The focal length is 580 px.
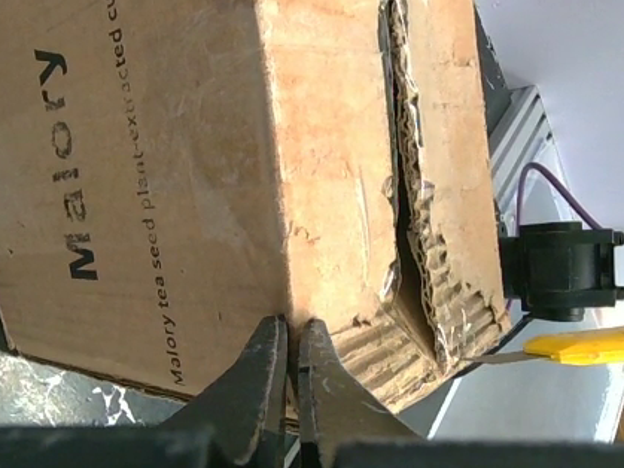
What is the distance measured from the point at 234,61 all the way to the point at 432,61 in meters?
0.074

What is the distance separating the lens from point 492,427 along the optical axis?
2.136 ft

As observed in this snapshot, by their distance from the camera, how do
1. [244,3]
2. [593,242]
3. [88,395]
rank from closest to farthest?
[244,3]
[88,395]
[593,242]

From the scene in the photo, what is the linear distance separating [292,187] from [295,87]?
2.3cm

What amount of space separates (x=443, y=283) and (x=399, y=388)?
0.122ft

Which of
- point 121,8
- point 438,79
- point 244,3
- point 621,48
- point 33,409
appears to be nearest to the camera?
point 244,3

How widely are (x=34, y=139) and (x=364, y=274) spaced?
138 millimetres

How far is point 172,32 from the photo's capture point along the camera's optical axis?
5.71 inches

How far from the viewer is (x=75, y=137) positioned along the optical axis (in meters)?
0.189

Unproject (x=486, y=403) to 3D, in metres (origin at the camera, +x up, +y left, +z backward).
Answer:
(-0.188, -0.194, -0.643)

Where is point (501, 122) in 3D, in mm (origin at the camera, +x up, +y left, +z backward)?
(138, -236, -733)

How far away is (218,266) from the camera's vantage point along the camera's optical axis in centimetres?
14.9

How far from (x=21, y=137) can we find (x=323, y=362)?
171 millimetres

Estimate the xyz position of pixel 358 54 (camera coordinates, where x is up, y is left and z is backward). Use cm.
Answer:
(4.7, -1.2, -15.4)

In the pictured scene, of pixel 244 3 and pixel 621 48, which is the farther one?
pixel 621 48

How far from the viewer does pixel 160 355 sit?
0.584ft

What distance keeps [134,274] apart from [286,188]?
0.072 meters

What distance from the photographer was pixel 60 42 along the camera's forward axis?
182 mm

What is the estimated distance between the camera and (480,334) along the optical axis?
199 millimetres

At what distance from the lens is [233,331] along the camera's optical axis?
0.149 meters

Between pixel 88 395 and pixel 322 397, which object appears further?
pixel 88 395

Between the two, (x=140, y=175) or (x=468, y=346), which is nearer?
(x=140, y=175)

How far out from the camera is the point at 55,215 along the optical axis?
0.212 metres
